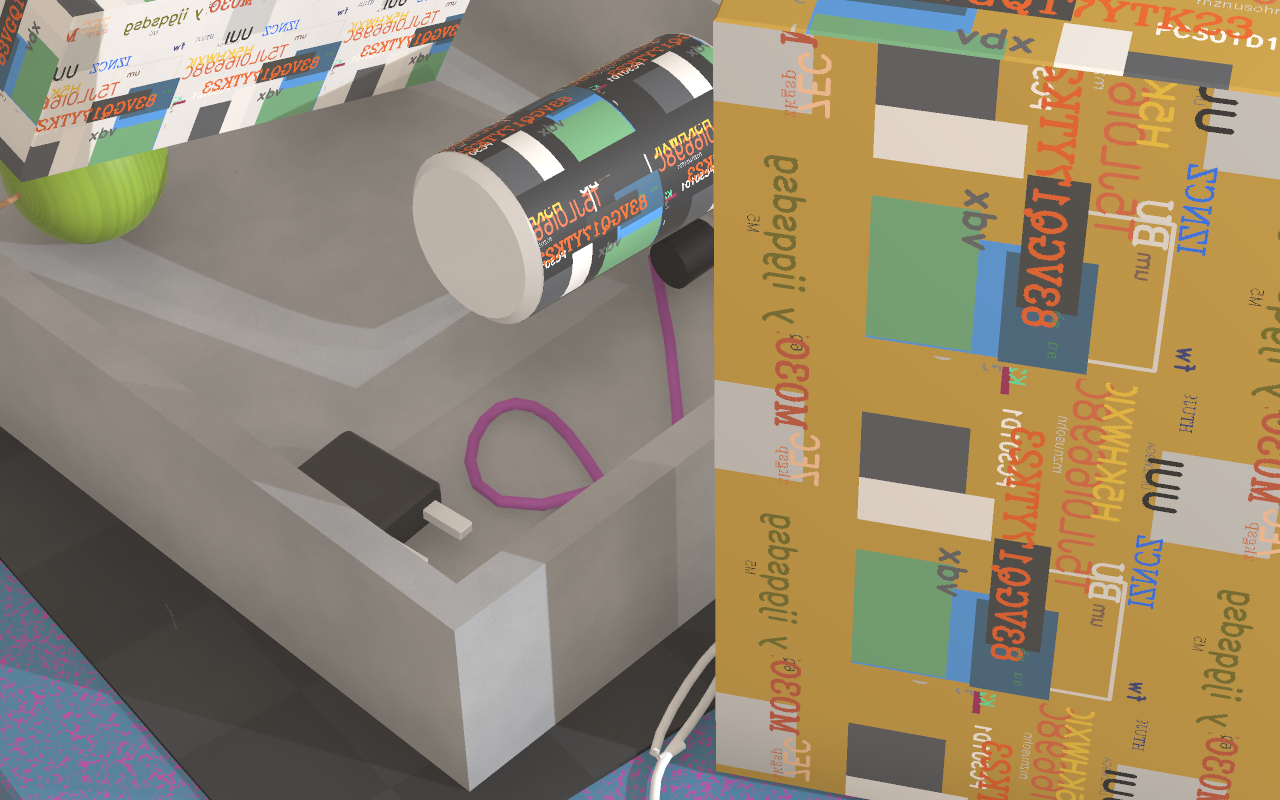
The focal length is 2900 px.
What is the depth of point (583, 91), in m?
1.04
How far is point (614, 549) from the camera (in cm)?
91.0
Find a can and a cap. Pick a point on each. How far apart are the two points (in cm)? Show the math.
Can: at (572, 181), depth ≈ 100.8 cm
Cap: at (684, 254), depth ≈ 106.8 cm
Difference across the image ≈ 4.6 cm
Depth difference = 106.8 − 100.8 = 6.0 cm
Total distance = √(difference across the image² + depth difference²) = √(4.6² + 6.0²) = 7.6 cm
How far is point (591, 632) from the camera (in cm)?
92.4
